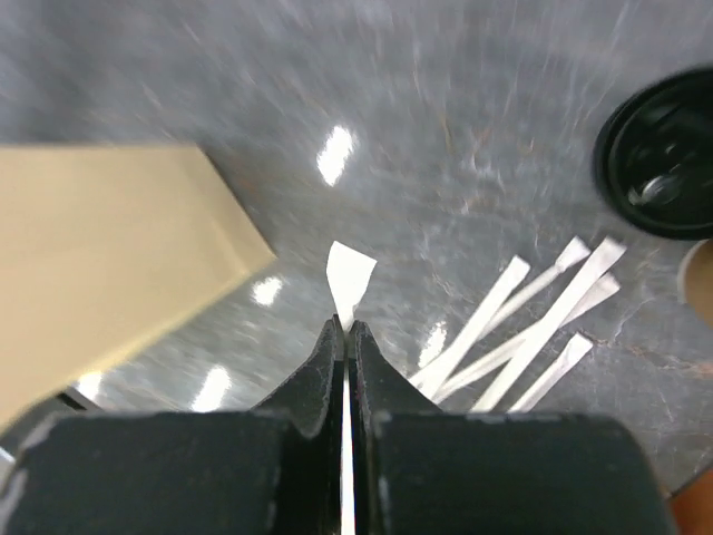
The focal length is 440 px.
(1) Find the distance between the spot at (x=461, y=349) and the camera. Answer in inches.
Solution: 13.1 in
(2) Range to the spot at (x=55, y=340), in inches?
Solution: 7.1 in
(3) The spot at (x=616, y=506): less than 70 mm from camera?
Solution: Yes
